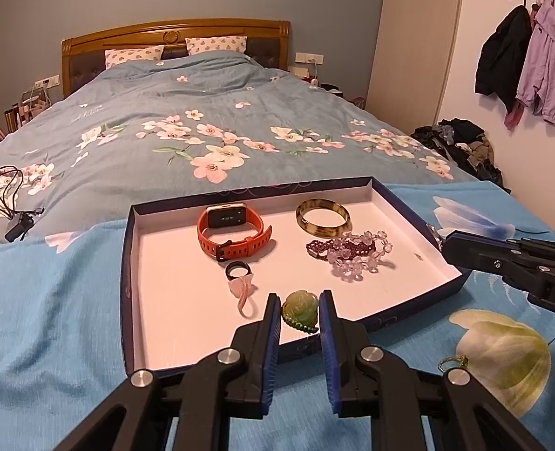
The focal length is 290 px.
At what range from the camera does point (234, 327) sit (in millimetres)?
207

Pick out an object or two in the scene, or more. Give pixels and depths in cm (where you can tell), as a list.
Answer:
- horn-coloured bangle [322, 218]
- pink ring [243, 288]
- green jade pendant [300, 310]: 12.4 cm
- shallow dark-blue tray [129, 281]: 20.6 cm
- orange watch [232, 230]: 29.9 cm
- blue cloth [15, 346]

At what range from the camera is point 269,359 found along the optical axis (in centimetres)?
8.2

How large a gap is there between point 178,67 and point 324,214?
172.4 cm

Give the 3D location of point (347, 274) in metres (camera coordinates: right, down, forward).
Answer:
(0.065, 0.046, 0.260)

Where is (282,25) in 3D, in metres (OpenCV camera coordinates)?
(0.013, -1.564, 1.857)

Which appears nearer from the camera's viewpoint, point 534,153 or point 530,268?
point 530,268

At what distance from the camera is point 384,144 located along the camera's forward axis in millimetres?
828

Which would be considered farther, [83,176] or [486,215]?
[83,176]

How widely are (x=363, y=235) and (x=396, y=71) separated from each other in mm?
2367

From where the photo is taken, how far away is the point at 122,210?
0.42m

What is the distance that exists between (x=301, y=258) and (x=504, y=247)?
182 millimetres

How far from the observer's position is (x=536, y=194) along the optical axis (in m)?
1.09

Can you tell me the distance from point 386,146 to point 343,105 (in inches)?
19.28

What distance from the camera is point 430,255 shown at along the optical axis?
0.916 feet

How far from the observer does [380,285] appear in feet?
0.82

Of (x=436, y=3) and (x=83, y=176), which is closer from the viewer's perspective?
(x=83, y=176)

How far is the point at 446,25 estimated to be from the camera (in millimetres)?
1390
